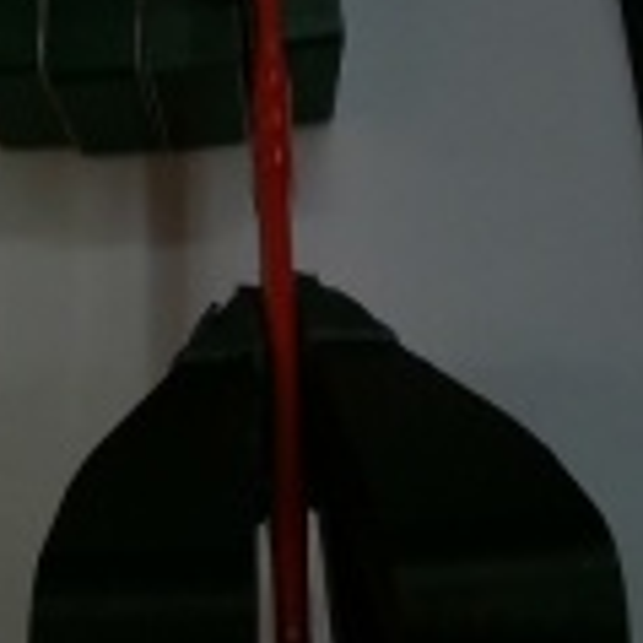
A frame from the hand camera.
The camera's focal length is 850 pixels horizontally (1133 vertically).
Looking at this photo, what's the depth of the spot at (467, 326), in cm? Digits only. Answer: 21.2
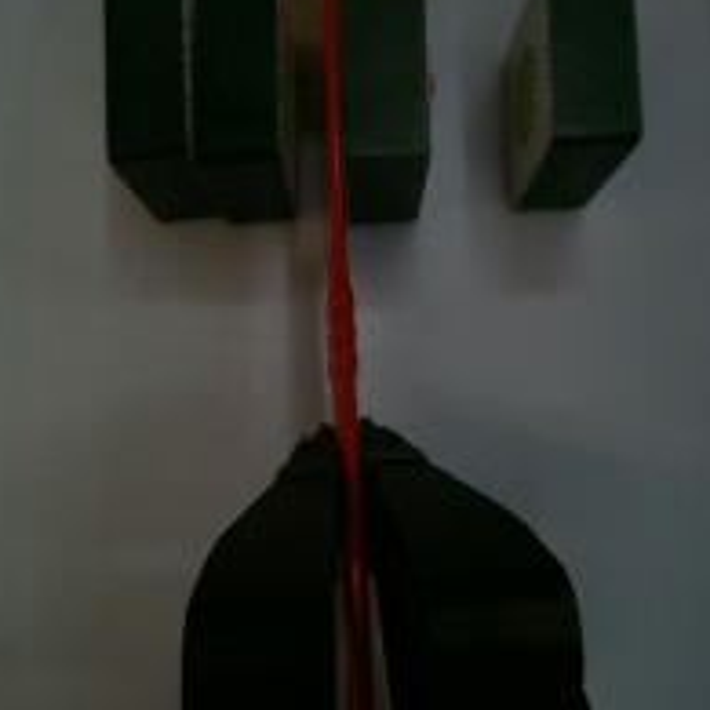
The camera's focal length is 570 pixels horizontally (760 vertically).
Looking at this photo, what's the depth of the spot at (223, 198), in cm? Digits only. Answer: 14.7
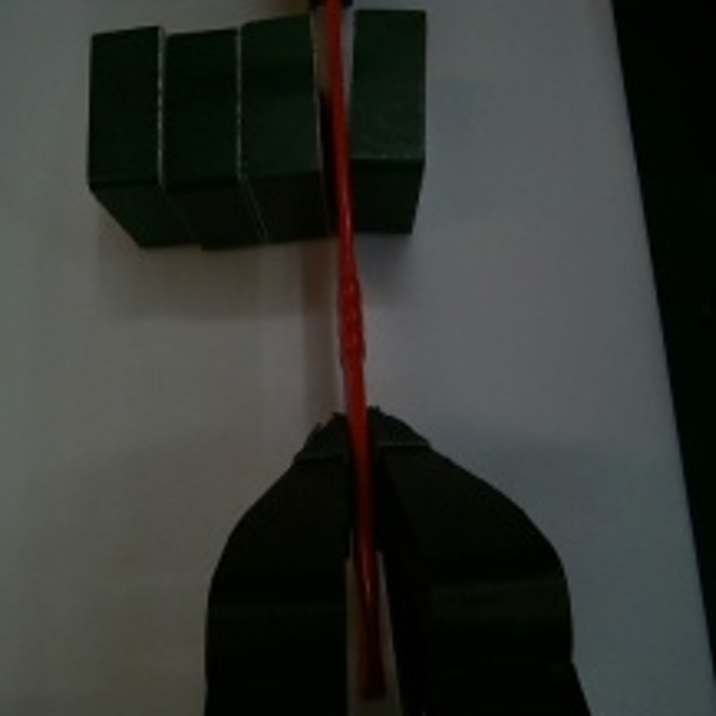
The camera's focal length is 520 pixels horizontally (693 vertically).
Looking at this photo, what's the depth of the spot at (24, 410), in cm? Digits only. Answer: 16.5
